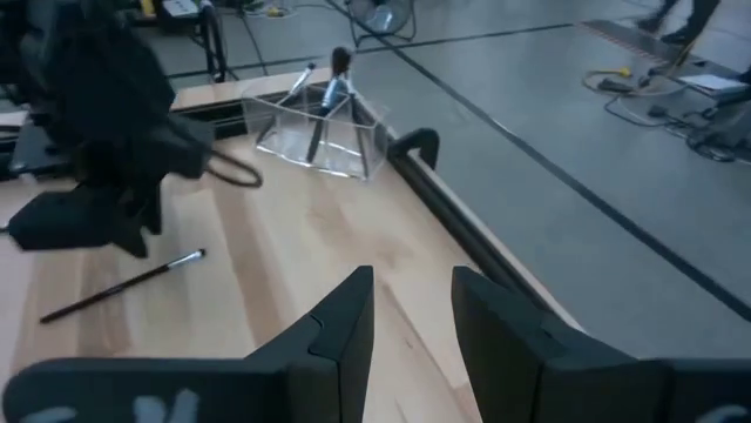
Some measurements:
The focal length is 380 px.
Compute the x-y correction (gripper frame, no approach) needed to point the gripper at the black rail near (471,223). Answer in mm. 92 right / 101 down
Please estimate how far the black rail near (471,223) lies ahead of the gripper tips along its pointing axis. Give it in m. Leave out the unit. 0.289
